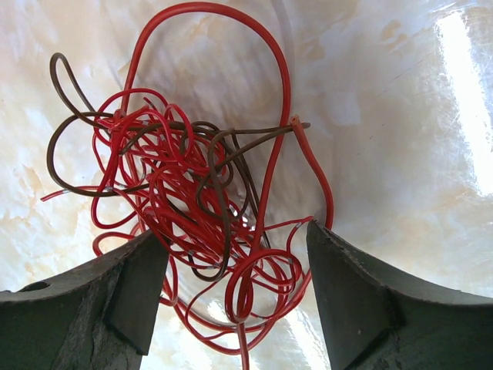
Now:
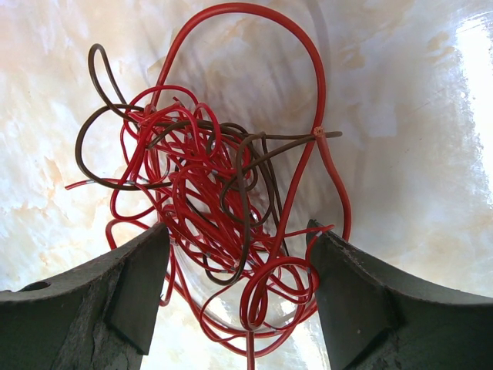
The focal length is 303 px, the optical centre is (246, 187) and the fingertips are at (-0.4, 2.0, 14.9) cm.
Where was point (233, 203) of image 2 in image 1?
[213, 200]
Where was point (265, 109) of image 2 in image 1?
[236, 105]
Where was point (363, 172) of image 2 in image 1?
[333, 160]
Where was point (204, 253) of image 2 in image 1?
[187, 251]
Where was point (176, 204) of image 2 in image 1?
[153, 205]
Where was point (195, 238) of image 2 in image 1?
[178, 237]
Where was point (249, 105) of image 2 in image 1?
[220, 101]
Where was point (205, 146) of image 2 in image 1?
[178, 146]
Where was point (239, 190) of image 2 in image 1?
[214, 186]
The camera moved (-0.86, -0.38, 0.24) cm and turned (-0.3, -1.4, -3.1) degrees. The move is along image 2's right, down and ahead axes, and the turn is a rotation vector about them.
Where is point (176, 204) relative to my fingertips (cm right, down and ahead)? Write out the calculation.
In image 1: (153, 205)
Lens distortion: small
Without the rotation = (153, 205) rotated by (0.3, 1.4, 3.1) degrees = (160, 198)
Parallax in x = 160 - 176 = -16 px
Pixels from centre = 160 - 246 = -86 px
Depth = (focal length * move right - pixels from centre * move ahead) / parallax = (303 * (-0.86) - (-86) * 0.24) / (-16) = (-260.58 - (-20.64)) / (-16) = -239.94 / (-16) = 15.0 cm
Right of the camera = (x - centre x) * depth / focal length = (176 - 246) * 15.0 / 303 = -3.5 cm
Down from the camera = (y - centre y) * depth / focal length = (204 - 187) * 15.0 / 303 = 0.8 cm
Offset = (right, down, depth) - fingertips = (-3.5, 0.8, 15.0) - (-0.4, 2.0, 14.9) = (-3.1, -1.2, 0.1) cm
Would closing now pinch that exact spot? maybe
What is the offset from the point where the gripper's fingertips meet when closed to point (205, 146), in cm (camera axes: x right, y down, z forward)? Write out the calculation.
In image 1: (178, 146)
Lens distortion: small
Without the rotation = (178, 146) rotated by (0.3, 1.4, 3.1) degrees = (188, 141)
Parallax in x = 188 - 205 = -17 px
Pixels from centre = 188 - 246 = -58 px
Depth = (focal length * move right - pixels from centre * move ahead) / parallax = (303 * (-0.86) - (-58) * 0.24) / (-17) = (-260.58 - (-13.92)) / (-17) = -246.66 / (-17) = 14.5 cm
Right of the camera = (x - centre x) * depth / focal length = (205 - 246) * 14.5 / 303 = -2.0 cm
Down from the camera = (y - centre y) * depth / focal length = (146 - 187) * 14.5 / 303 = -2.0 cm
Offset = (right, down, depth) - fingertips = (-2.0, -2.0, 14.5) - (-0.4, 2.0, 14.9) = (-1.6, -4.0, -0.4) cm
Would closing now pinch that exact spot? no
